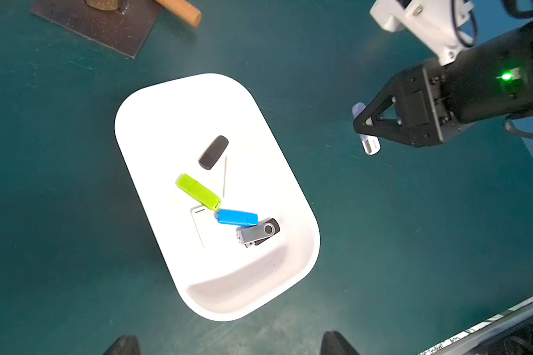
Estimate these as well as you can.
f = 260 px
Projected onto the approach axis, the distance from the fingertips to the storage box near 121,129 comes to 19 centimeters.
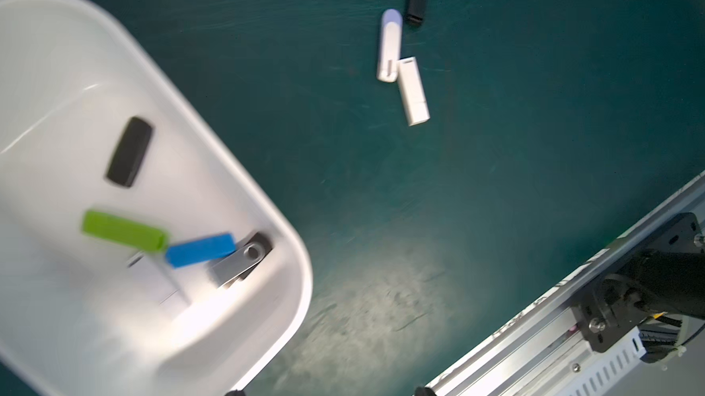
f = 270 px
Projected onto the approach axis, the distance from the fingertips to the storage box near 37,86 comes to 13 centimeters.
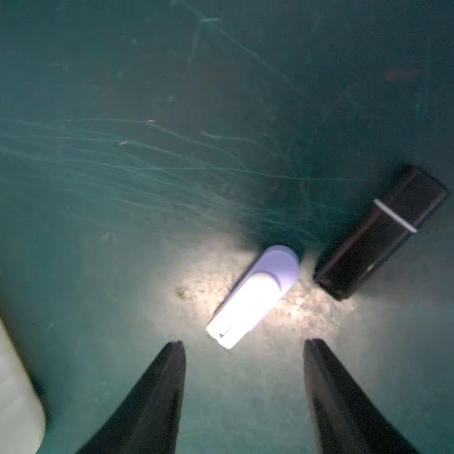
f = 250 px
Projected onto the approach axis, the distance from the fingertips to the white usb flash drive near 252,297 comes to 3 centimeters.
